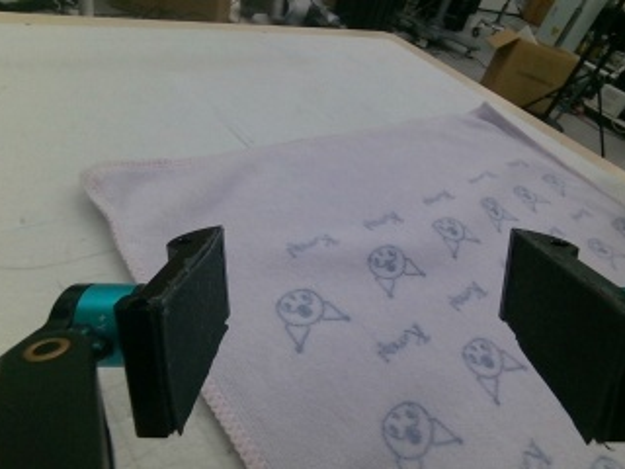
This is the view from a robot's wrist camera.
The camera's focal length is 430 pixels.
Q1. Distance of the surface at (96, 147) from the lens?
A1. Roughly 219 millimetres

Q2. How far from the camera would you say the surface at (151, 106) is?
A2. Roughly 263 millimetres

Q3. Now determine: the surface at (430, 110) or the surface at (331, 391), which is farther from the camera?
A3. The surface at (430, 110)

